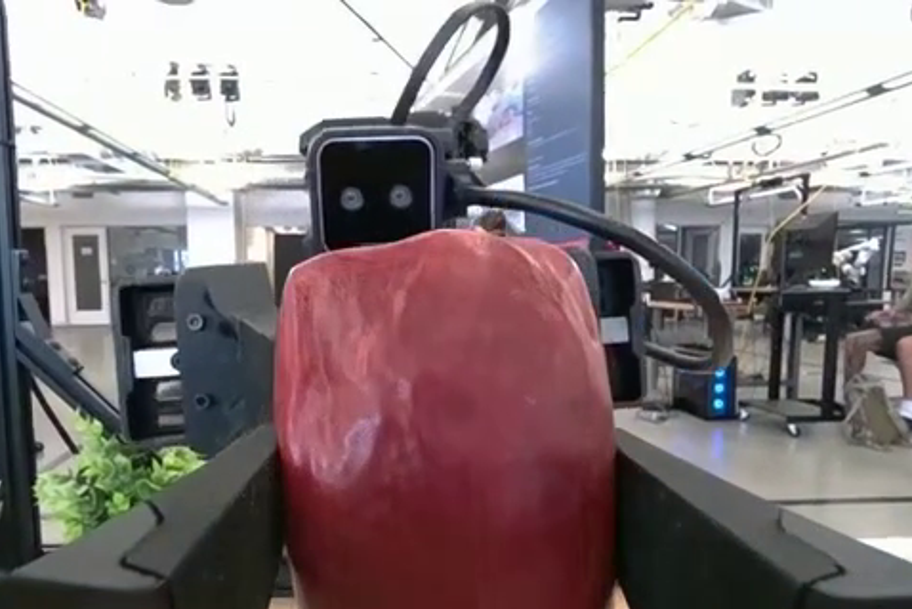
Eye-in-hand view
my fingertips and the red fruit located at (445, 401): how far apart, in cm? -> 2.7 cm.
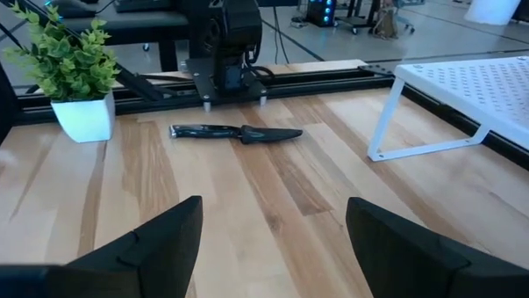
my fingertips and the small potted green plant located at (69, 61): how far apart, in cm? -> 35.4 cm.
